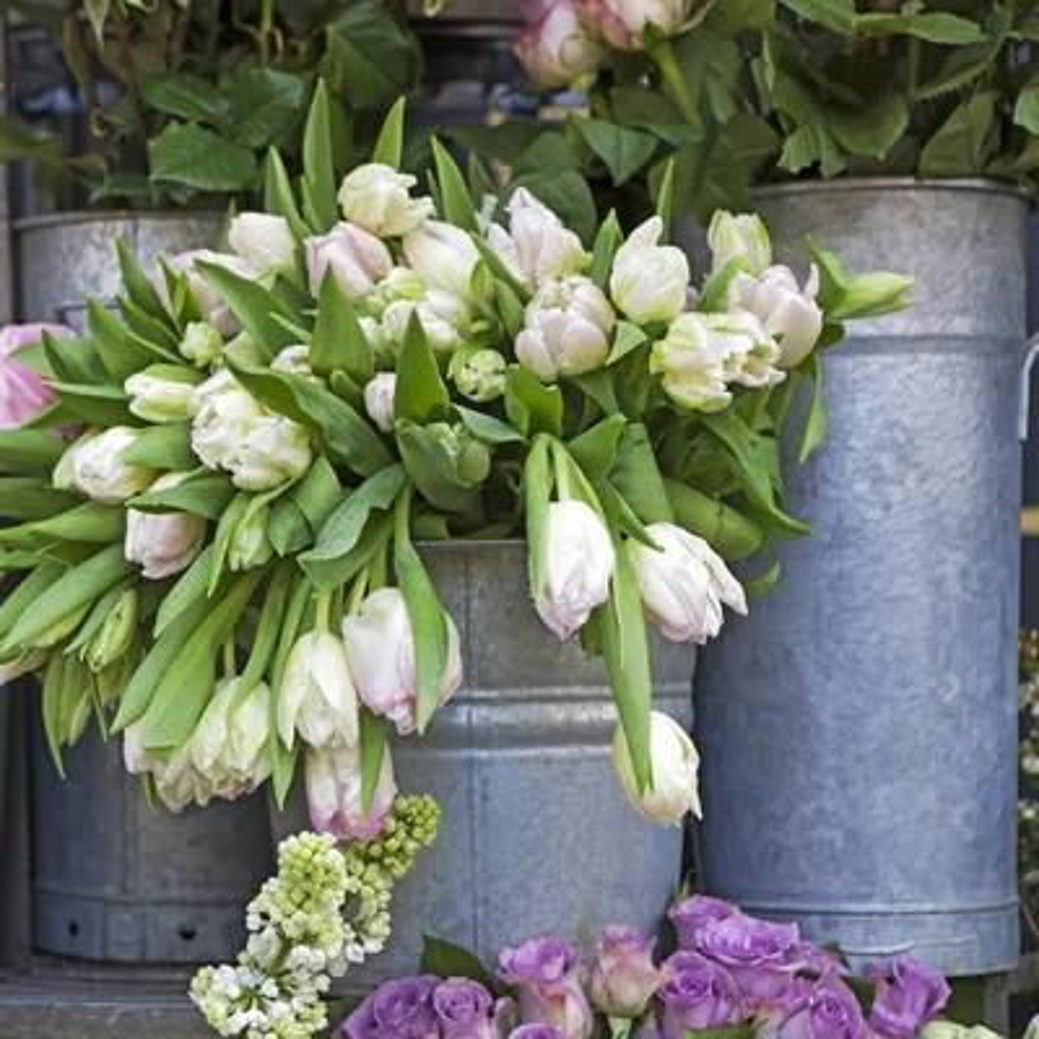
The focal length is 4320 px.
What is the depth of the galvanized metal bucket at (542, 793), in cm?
240.7
